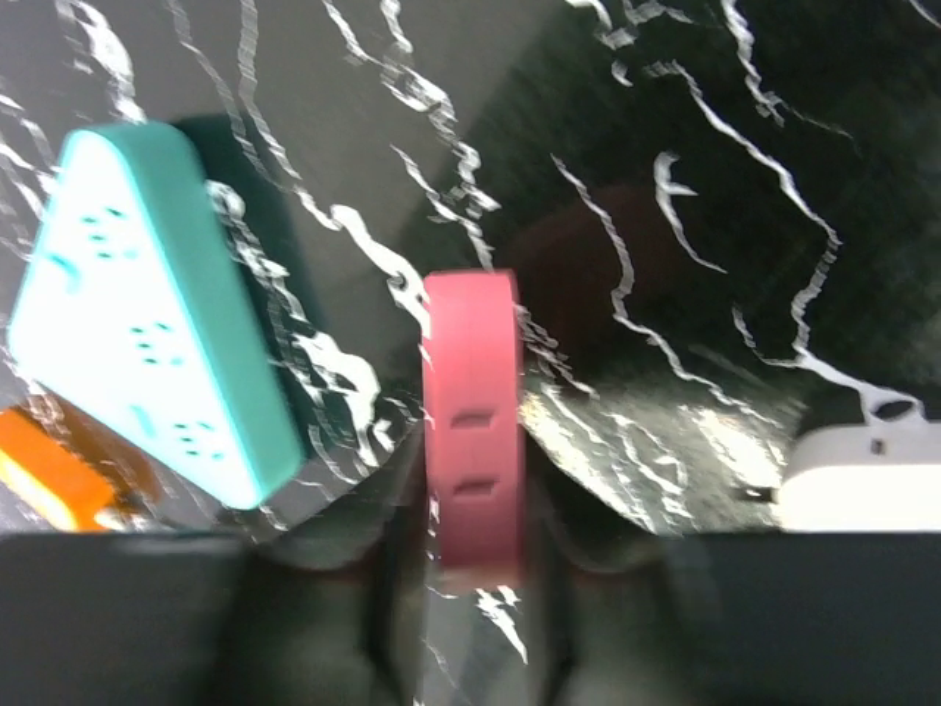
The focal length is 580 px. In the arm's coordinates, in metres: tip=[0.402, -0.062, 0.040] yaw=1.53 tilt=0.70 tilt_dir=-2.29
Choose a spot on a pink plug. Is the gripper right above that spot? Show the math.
Pink plug: pixel (471, 412)
Going straight down, the gripper lands at: (524, 388)
Gap right in the image ≈ 0.020 m, ignoring height (the point only appears left of the landing spot because of the viewpoint)
Gap up in the image ≈ 0.027 m, ignoring height (the point only appears below the landing spot because of the viewpoint)
Image right, in the arm's axes = (cos(yaw), sin(yaw)) = (cos(1.53), sin(1.53)) = (0.041, 0.999)
Image up, in the arm's axes = (-sin(yaw), cos(yaw)) = (-0.999, 0.041)
Move = gap right × image right + gap up × image up = 0.020 × (0.041, 0.999) + 0.027 × (-0.999, 0.041) = (-0.026, 0.021) m
Target = tip + move = (0.402, -0.062) + (-0.026, 0.021) = (0.376, -0.041) m
Length of the move = √((-0.026)² + 0.021²) = 0.033 m
Lined up (within 0.02 m)? 0.033 ≥ 0.02, so no
